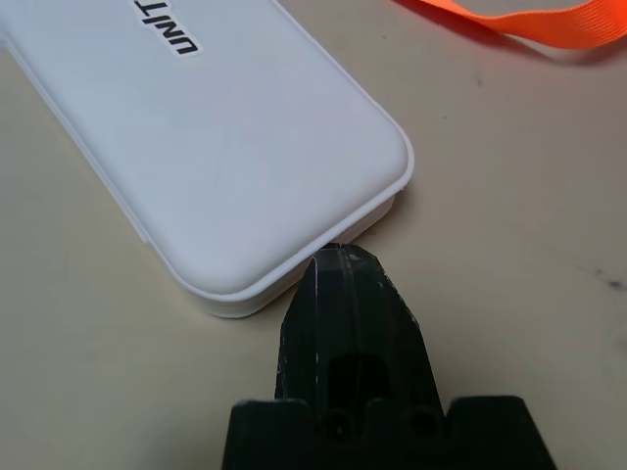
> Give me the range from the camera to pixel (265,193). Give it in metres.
about 0.110m
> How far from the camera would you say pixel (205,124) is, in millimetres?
about 118mm
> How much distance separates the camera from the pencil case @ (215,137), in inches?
about 4.6in
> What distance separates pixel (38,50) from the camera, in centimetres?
about 12.5cm
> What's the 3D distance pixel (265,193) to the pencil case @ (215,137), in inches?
about 1.0in
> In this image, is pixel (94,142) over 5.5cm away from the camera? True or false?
true
